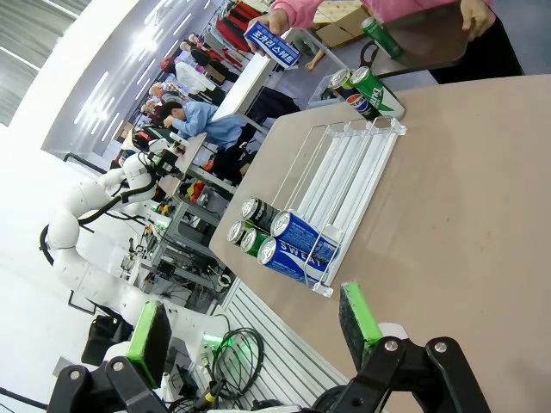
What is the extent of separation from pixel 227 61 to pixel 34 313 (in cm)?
482.8

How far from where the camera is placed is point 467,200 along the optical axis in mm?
421

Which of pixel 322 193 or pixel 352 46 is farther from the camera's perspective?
pixel 352 46

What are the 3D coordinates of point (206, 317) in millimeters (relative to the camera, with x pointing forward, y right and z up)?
(1044, -246, -368)

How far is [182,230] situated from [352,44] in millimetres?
2762

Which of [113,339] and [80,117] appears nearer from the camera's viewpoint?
[113,339]

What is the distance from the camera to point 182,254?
115.58 inches

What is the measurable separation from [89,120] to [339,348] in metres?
5.403

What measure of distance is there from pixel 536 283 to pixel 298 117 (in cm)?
92.9

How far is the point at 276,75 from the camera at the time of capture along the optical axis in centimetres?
469.1

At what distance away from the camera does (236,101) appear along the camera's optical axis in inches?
89.05

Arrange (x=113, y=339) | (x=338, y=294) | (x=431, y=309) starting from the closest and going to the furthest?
(x=431, y=309), (x=338, y=294), (x=113, y=339)

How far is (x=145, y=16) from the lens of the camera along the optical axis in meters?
4.038

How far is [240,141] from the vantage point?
290.1 cm

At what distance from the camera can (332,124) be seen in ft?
2.784

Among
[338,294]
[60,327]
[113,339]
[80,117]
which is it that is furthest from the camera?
[80,117]

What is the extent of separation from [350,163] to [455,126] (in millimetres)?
261

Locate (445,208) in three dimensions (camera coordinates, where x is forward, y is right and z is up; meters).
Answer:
(0.449, 0.270, 0.008)

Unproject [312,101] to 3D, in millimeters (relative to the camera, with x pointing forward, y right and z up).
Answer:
(3091, 384, 1166)

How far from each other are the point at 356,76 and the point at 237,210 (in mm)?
675

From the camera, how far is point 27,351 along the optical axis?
2652 mm

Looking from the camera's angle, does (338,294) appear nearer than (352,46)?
Yes

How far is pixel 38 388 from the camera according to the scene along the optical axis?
8.468 ft
